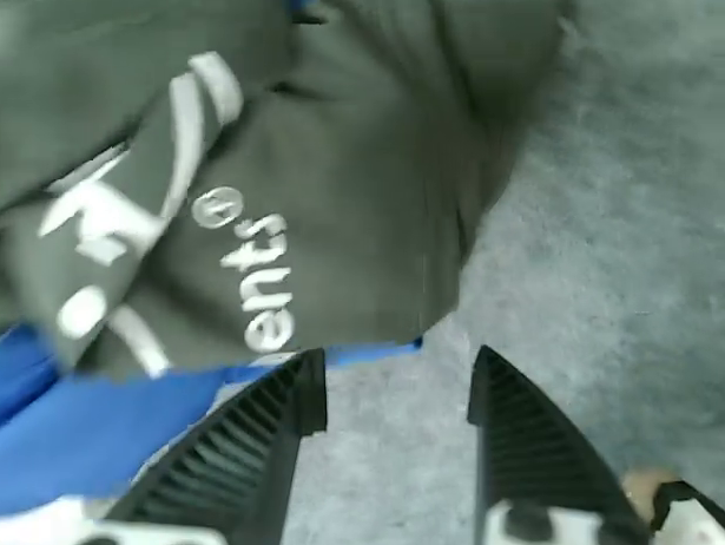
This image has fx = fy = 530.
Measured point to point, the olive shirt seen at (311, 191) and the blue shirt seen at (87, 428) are 10.4 cm apart.
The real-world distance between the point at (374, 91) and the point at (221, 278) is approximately 7.7 cm.
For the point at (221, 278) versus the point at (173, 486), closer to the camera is the point at (173, 486).
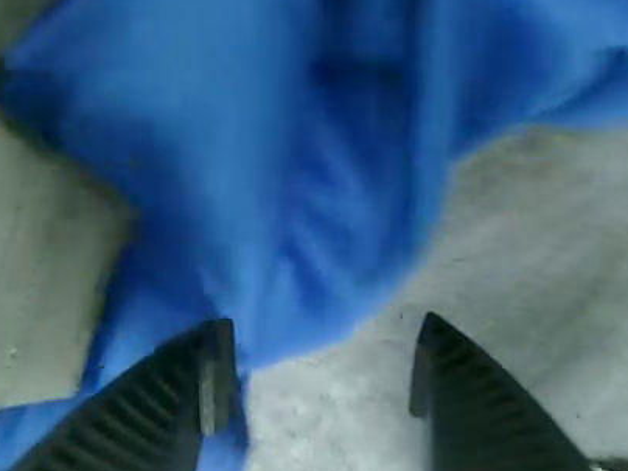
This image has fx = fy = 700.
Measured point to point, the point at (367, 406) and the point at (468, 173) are 6.9 cm apart.
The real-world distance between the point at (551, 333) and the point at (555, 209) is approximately 3.4 cm.
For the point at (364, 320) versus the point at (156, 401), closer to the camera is the point at (156, 401).
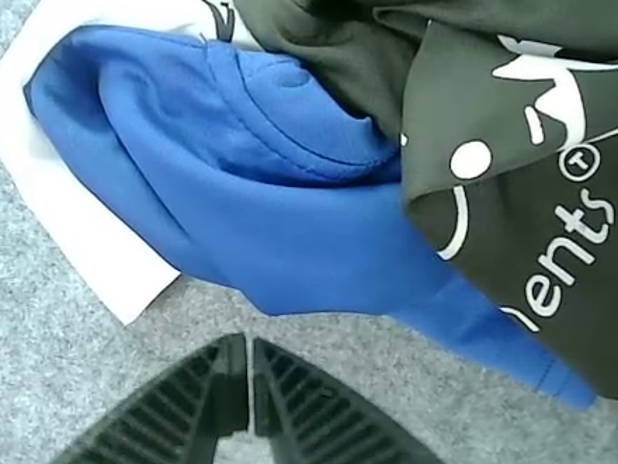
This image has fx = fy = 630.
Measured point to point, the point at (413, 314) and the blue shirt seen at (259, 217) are 8.9 cm apart.
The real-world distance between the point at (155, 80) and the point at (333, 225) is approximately 6.7 cm.
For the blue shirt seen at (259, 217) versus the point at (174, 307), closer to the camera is the blue shirt seen at (259, 217).
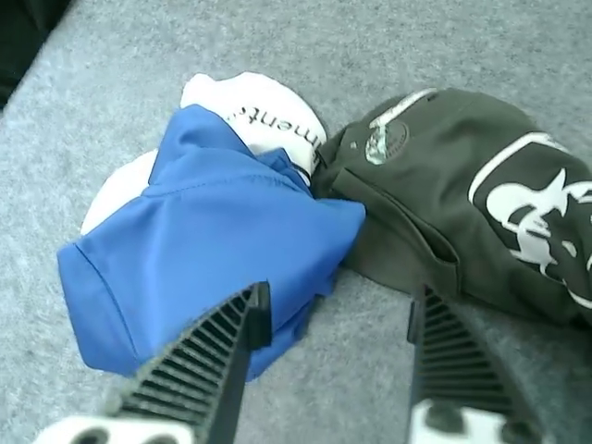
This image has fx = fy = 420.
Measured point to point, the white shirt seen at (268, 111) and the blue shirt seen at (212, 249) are 15.7 cm apart.
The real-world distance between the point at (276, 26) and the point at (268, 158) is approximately 17.8 cm.
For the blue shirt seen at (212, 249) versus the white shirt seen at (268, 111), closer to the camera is the blue shirt.
